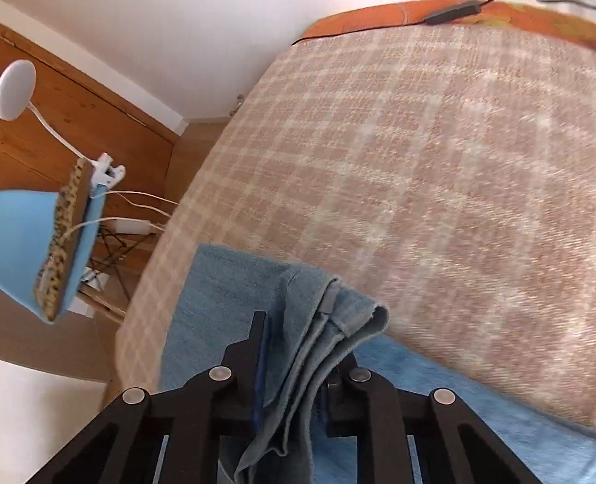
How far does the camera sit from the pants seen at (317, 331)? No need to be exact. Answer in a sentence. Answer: The camera's distance to the pants seen at (317, 331) comes out to 0.09 m.
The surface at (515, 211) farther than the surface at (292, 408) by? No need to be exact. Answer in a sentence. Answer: Depth-wise, the surface at (515, 211) exceeds the surface at (292, 408) by 0.04 m.
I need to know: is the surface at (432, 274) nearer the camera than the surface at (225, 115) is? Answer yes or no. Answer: Yes.
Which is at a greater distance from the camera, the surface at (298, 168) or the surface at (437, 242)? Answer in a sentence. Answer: From the camera's viewpoint, the farther of the surface at (298, 168) and the surface at (437, 242) is the surface at (298, 168).
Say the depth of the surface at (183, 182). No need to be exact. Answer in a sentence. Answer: The image puts the surface at (183, 182) at a depth of 1.23 m.
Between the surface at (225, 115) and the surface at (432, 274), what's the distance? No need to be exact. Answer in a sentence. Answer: The surface at (225, 115) and the surface at (432, 274) sit about 1.16 m from each other.
